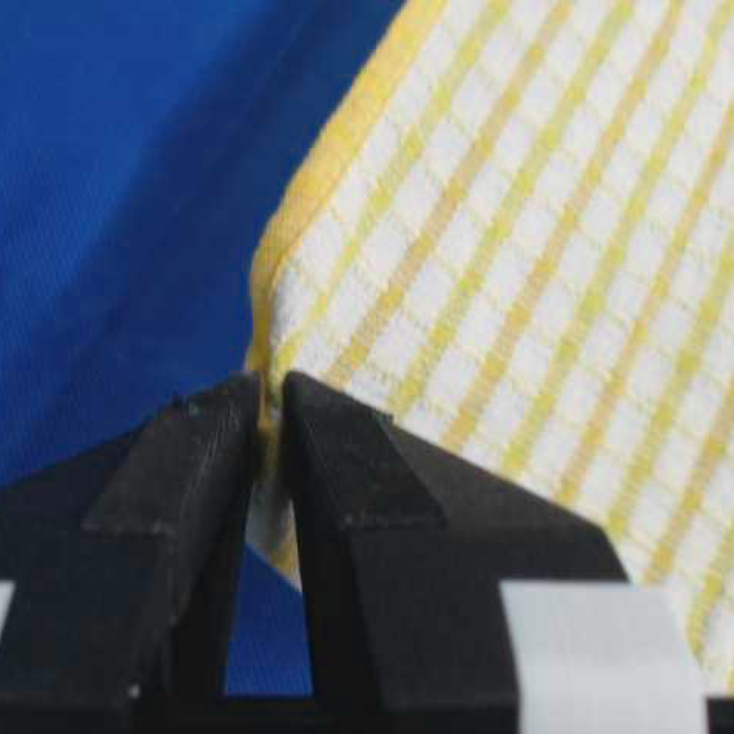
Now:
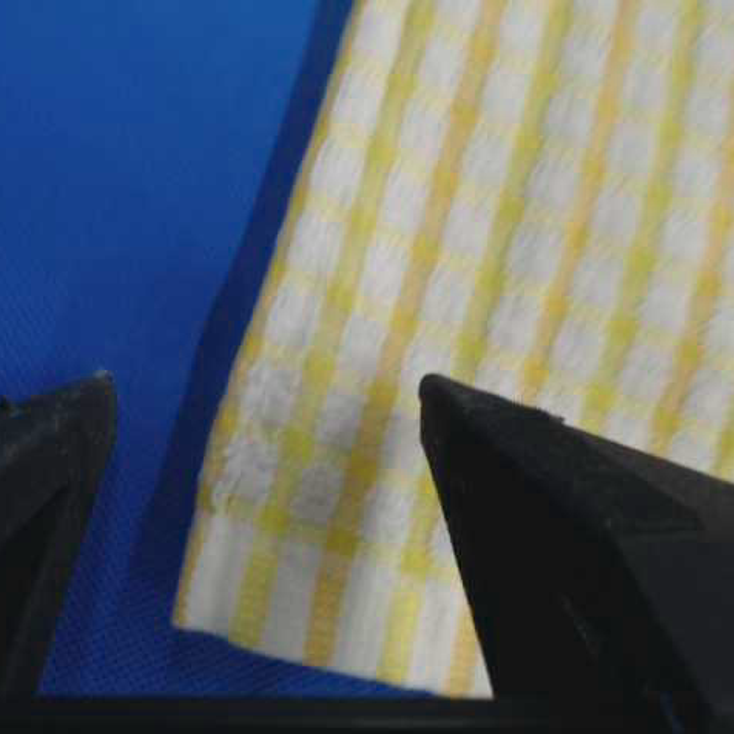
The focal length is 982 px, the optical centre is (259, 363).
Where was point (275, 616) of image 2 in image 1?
out of view
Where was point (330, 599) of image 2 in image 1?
out of view
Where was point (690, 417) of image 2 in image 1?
out of view
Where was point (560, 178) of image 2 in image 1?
out of view
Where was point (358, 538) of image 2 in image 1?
out of view
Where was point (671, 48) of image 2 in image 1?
out of view
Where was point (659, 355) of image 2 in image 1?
out of view
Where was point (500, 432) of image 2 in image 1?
on the gripper
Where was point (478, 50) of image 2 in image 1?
out of view
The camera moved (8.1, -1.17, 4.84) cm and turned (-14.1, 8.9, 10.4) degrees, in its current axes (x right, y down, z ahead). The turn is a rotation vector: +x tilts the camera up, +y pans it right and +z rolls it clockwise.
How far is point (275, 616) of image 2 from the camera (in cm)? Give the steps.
In image 1: out of view, so can't triangulate
Depth ~ 15.9 cm
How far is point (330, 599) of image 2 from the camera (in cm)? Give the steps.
In image 1: out of view, so can't triangulate
Depth ~ 16.2 cm
